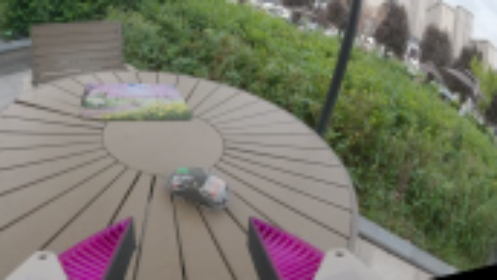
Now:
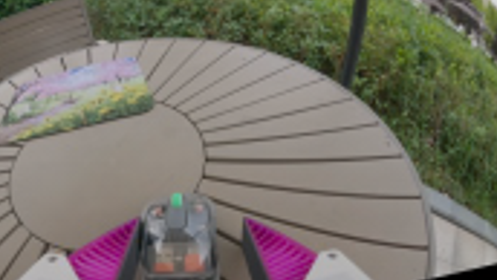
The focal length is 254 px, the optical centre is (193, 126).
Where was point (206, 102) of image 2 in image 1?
[224, 121]
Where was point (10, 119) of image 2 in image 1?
[88, 105]
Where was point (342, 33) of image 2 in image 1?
[327, 93]
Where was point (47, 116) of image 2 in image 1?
[121, 109]
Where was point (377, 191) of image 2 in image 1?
[319, 179]
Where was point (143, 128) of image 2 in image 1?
[188, 128]
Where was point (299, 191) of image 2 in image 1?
[274, 169]
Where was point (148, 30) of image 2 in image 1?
[157, 63]
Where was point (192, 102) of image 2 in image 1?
[216, 120]
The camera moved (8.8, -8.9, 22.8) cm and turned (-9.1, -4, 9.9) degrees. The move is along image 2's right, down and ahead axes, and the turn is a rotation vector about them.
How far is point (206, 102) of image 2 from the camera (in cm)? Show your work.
In image 1: (224, 121)
Lens distortion: small
With the camera's turn undone = (224, 121) rotated by (9.1, 4, -9.9) degrees = (238, 73)
Parallax in x = 238 - 206 = 32 px
Pixels from centre = 238 - 193 = 45 px
Depth = (focal length * move right - pixels from centre * move ahead) / parallax = (254 * 8.8 - 45 * 22.8) / 32 = (2235.2 - 1026) / 32 = 1209.2 / 32 = 37.8 cm
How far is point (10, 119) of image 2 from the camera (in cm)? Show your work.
In image 1: (88, 105)
Lens distortion: too large to triangulate
Depth by eye: about 35.1 cm
